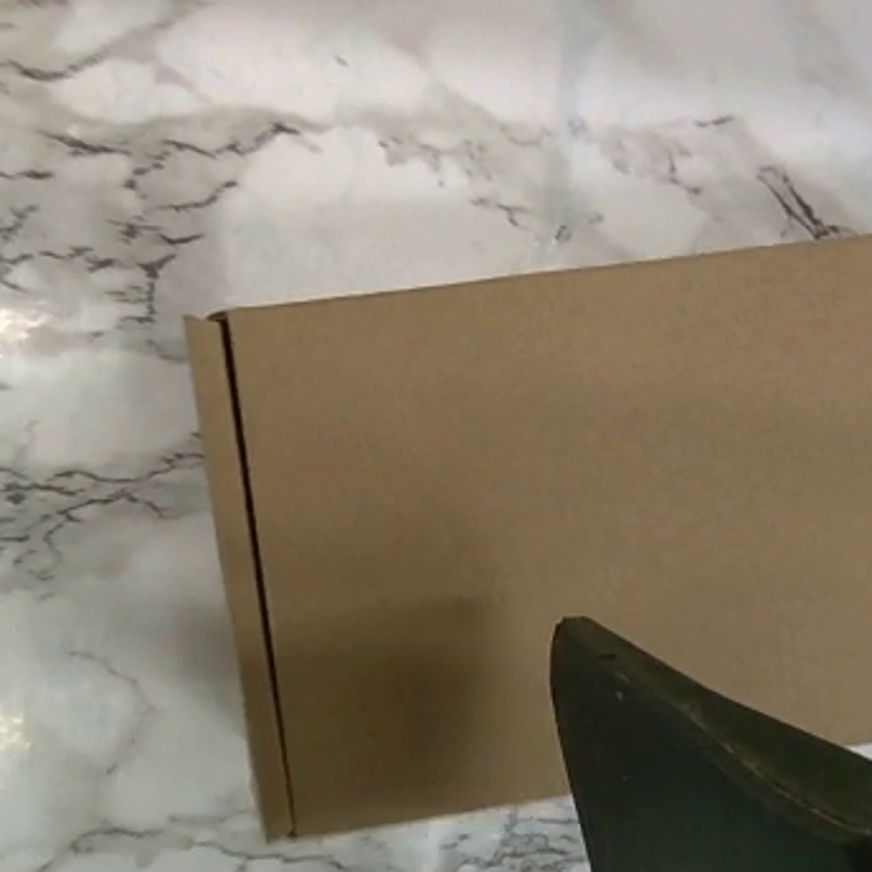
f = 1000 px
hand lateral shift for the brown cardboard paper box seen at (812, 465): 3.7 inches right.
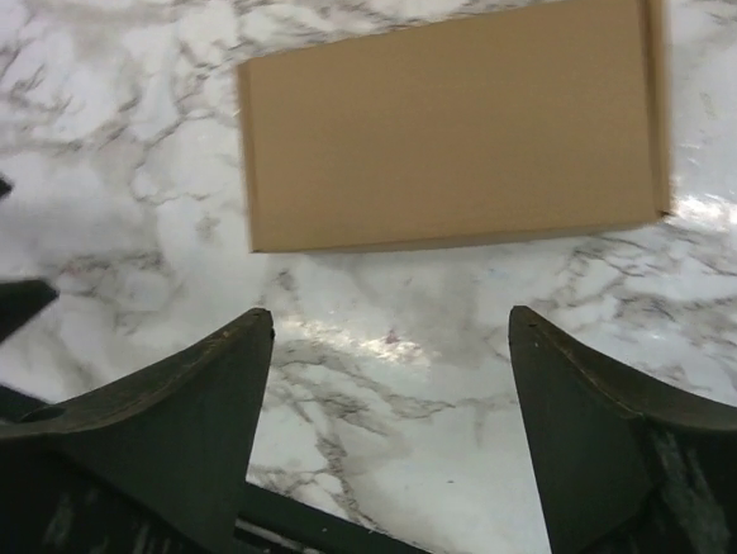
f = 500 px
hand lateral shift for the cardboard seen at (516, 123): 1.9 inches right.
